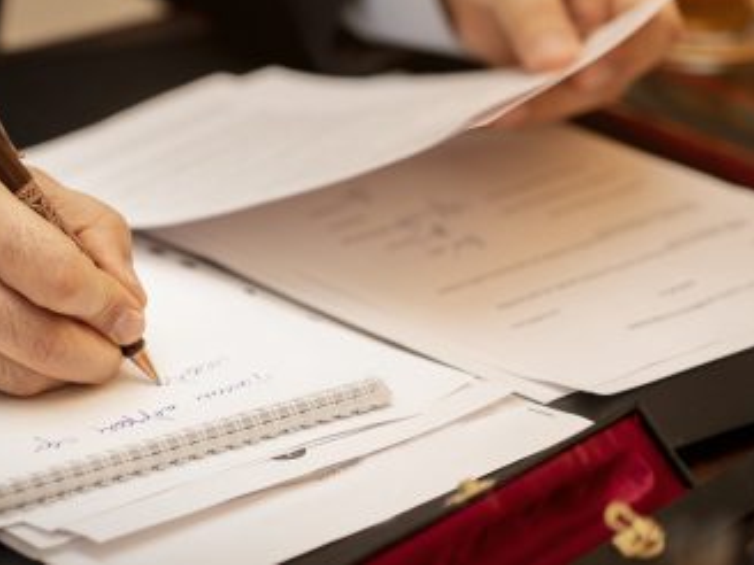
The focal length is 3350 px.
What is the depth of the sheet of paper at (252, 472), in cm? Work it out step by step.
Edge pixels: (52, 532), (508, 392)
Physical span ~ 15.9 cm
Span in the image = sqrt((508 - 52)**2 + (532 - 392)**2) = 477 px
Depth = focal length * physical span / span in the image = 3350 * 15.9 / 477 = 111.7 cm
